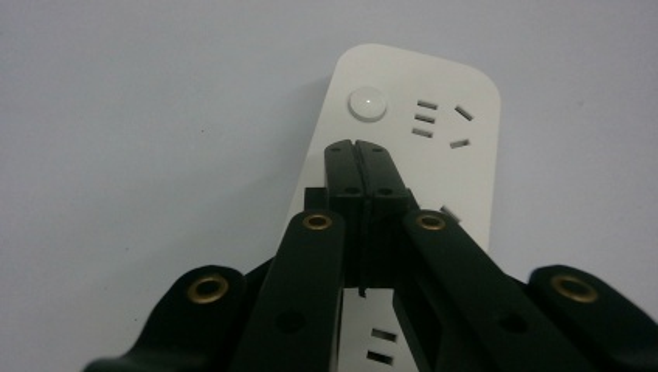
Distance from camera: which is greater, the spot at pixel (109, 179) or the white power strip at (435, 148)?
the spot at pixel (109, 179)
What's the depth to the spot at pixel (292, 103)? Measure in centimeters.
16.6 centimeters
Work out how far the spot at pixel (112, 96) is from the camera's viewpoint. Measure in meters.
0.165 meters
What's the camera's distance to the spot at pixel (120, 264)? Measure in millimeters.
136 millimeters
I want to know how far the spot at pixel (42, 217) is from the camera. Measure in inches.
5.6 inches
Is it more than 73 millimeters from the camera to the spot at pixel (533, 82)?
yes
